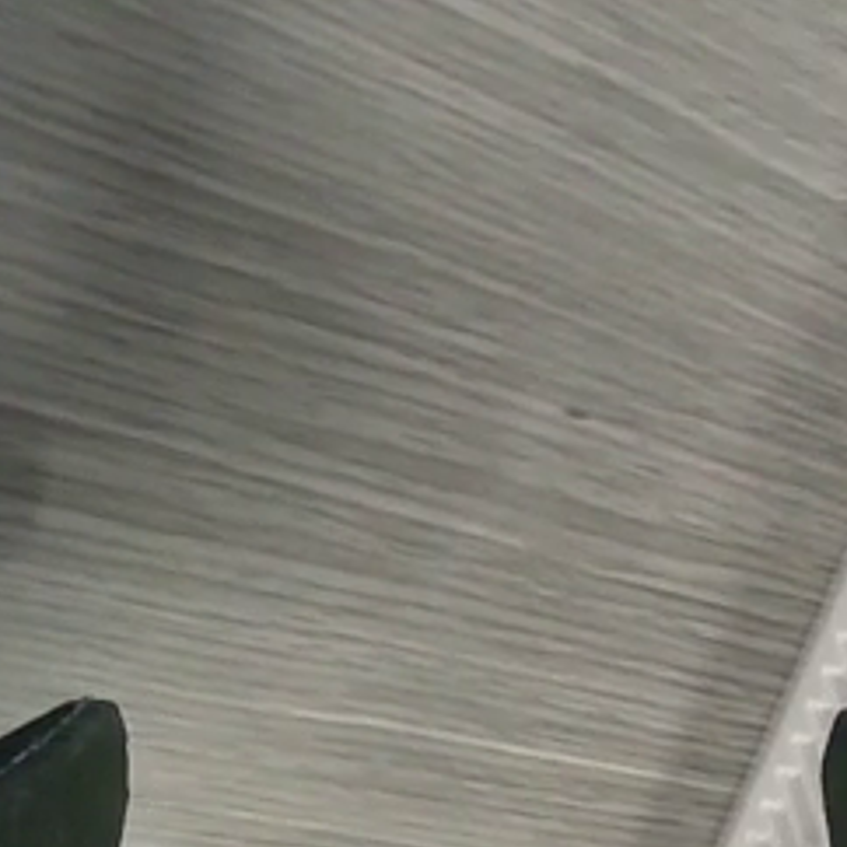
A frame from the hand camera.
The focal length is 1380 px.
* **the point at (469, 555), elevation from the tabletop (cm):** 0.0
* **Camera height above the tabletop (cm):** 17.1
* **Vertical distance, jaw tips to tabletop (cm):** 5.1
